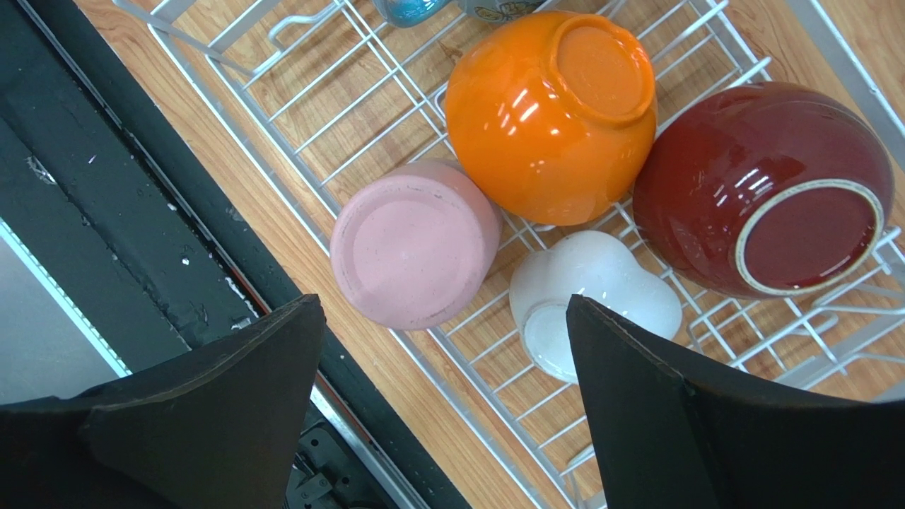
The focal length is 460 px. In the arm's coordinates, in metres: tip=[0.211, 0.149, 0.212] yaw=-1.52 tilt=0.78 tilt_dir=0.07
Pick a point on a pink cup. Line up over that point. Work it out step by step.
Pink cup: at (419, 223)
Going straight down, the gripper lands at: (446, 291)
Error right in the picture ≈ -0.010 m
Error up in the picture ≈ 0.026 m
Picture right, in the arm's axes = (cos(yaw), sin(yaw)) = (cos(-1.52), sin(-1.52)) = (0.051, -0.999)
Picture up, in the arm's axes = (-sin(yaw), cos(yaw)) = (0.999, 0.051)
Move = error right × picture right + error up × picture up = -0.010 × (0.051, -0.999) + 0.026 × (0.999, 0.051) = (0.025, 0.011) m
New position = tip + move = (0.211, 0.149) + (0.025, 0.011) = (0.236, 0.160) m
Distance to move = √(0.025² + 0.011²) = 0.027 m
Lined up before moving (within 0.02 m)? 0.027 ≥ 0.02, so no
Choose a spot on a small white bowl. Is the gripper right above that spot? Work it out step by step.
Small white bowl: at (589, 267)
Going straight down, the gripper lands at: (446, 291)
Error right in the picture ≈ 0.074 m
Error up in the picture ≈ -0.001 m
Picture right, in the arm's axes = (cos(yaw), sin(yaw)) = (cos(-1.52), sin(-1.52)) = (0.051, -0.999)
Picture up, in the arm's axes = (-sin(yaw), cos(yaw)) = (0.999, 0.051)
Move = error right × picture right + error up × picture up = 0.074 × (0.051, -0.999) + (-0.001) × (0.999, 0.051) = (0.003, -0.074) m
New position = tip + move = (0.211, 0.149) + (0.003, -0.074) = (0.214, 0.075) m
Distance to move = √(0.003² + (-0.074)²) = 0.074 m
Lined up (within 0.02 m)? 0.074 ≥ 0.02, so no
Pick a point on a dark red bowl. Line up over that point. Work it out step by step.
Dark red bowl: at (765, 188)
Going straight down, the gripper lands at: (446, 291)
Error right in the picture ≈ 0.140 m
Error up in the picture ≈ 0.039 m
Picture right, in the arm's axes = (cos(yaw), sin(yaw)) = (cos(-1.52), sin(-1.52)) = (0.051, -0.999)
Picture up, in the arm's axes = (-sin(yaw), cos(yaw)) = (0.999, 0.051)
Move = error right × picture right + error up × picture up = 0.140 × (0.051, -0.999) + 0.039 × (0.999, 0.051) = (0.046, -0.138) m
New position = tip + move = (0.211, 0.149) + (0.046, -0.138) = (0.257, 0.011) m
Distance to move = √(0.046² + (-0.138)²) = 0.145 m
Lined up before moving (within 0.02 m)? 0.145 ≥ 0.02, so no
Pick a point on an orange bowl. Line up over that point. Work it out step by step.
Orange bowl: at (551, 103)
Going straight down, the gripper lands at: (446, 291)
Error right in the picture ≈ 0.047 m
Error up in the picture ≈ 0.078 m
Picture right, in the arm's axes = (cos(yaw), sin(yaw)) = (cos(-1.52), sin(-1.52)) = (0.051, -0.999)
Picture up, in the arm's axes = (-sin(yaw), cos(yaw)) = (0.999, 0.051)
Move = error right × picture right + error up × picture up = 0.047 × (0.051, -0.999) + 0.078 × (0.999, 0.051) = (0.080, -0.043) m
New position = tip + move = (0.211, 0.149) + (0.080, -0.043) = (0.291, 0.106) m
Distance to move = √(0.080² + (-0.043)²) = 0.091 m
Lined up before moving (within 0.02 m)? 0.091 ≥ 0.02, so no
